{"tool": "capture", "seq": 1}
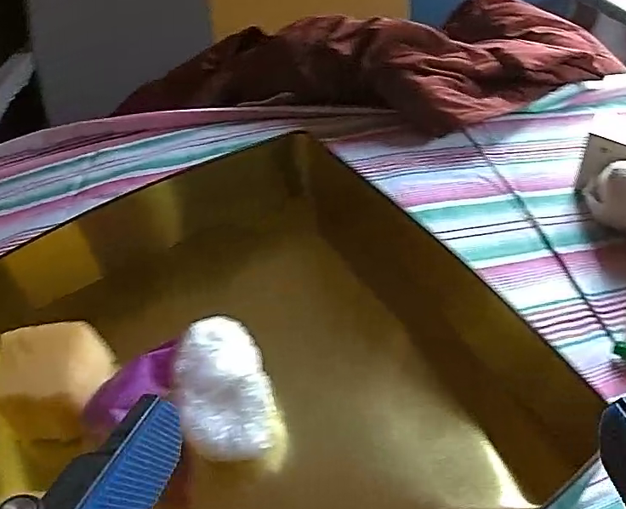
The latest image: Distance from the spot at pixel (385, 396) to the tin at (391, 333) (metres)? ~0.041 m
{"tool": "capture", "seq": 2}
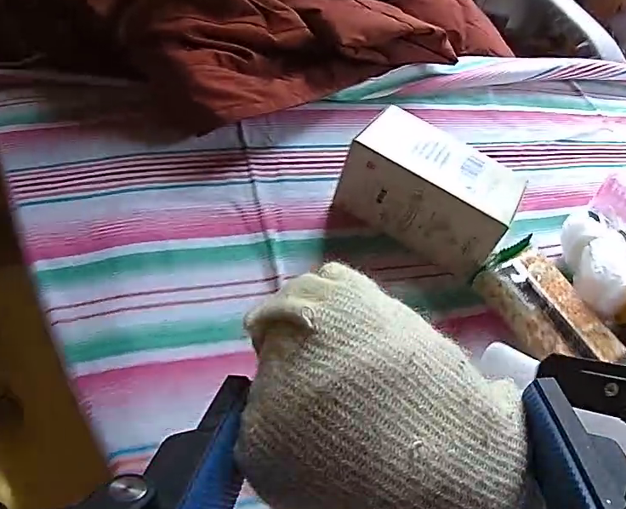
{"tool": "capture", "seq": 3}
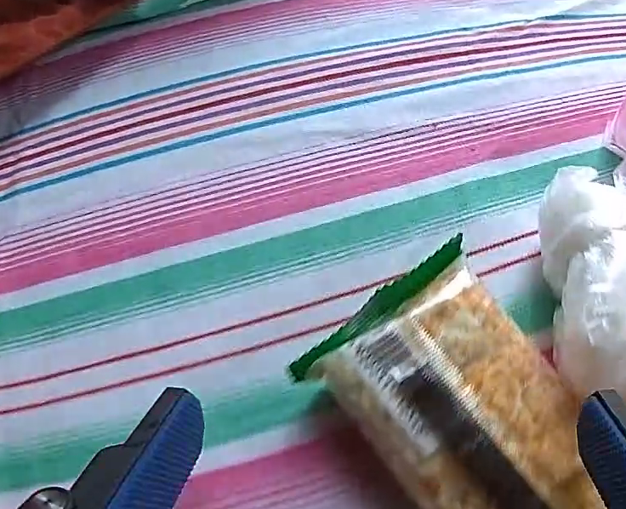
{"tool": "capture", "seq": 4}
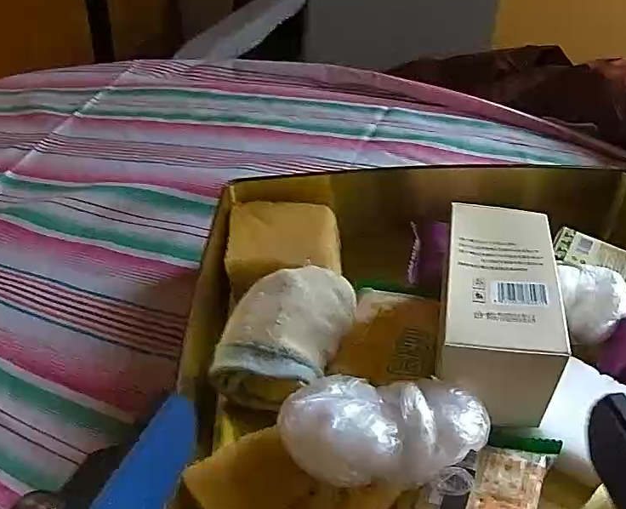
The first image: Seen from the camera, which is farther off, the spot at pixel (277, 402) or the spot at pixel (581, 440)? The spot at pixel (277, 402)
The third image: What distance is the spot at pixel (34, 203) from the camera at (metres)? ~0.173 m
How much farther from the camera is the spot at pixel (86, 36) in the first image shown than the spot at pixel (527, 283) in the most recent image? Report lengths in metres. 0.683 m
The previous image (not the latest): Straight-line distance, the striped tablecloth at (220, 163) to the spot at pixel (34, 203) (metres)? ~0.072 m
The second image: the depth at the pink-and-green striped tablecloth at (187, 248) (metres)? ~0.280 m
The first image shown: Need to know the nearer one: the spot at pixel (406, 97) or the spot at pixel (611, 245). The spot at pixel (611, 245)
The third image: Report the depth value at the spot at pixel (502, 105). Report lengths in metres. ~0.195 m
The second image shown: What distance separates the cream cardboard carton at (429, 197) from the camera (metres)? ~0.278 m
